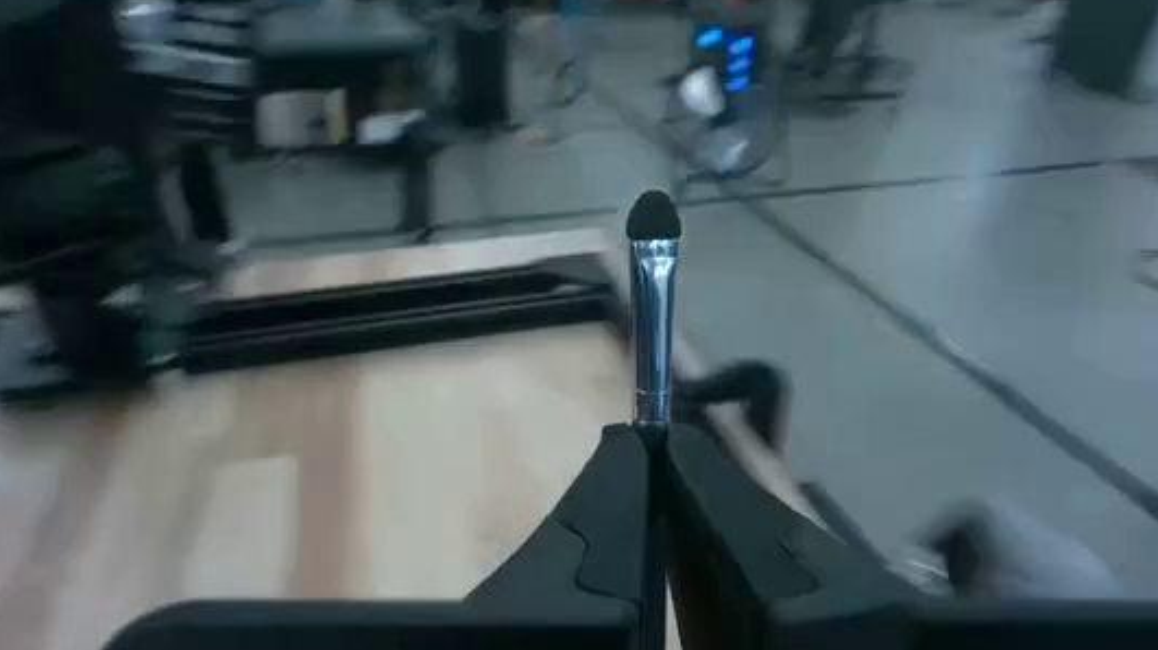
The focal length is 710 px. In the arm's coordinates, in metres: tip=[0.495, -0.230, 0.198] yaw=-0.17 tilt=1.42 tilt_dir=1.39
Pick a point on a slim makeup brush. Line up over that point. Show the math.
Slim makeup brush: pixel (650, 328)
Where the gripper would land: (653, 450)
Error right in the picture ≈ -0.002 m
Error up in the picture ≈ 0.000 m
Picture right, in the arm's axes = (cos(yaw), sin(yaw)) = (cos(-0.17), sin(-0.17)) = (0.986, -0.169)
Picture up, in the arm's axes = (-sin(yaw), cos(yaw)) = (0.169, 0.986)
Move = error right × picture right + error up × picture up = -0.002 × (0.986, -0.169) + 0.000 × (0.169, 0.986) = (-0.002, 0.000) m
New position = tip + move = (0.495, -0.230) + (-0.002, 0.000) = (0.493, -0.230) m
Distance to move = √((-0.002)² + 0.000²) = 0.002 m
Lined up before the move (within 0.02 m)? 0.002 < 0.02, so yes
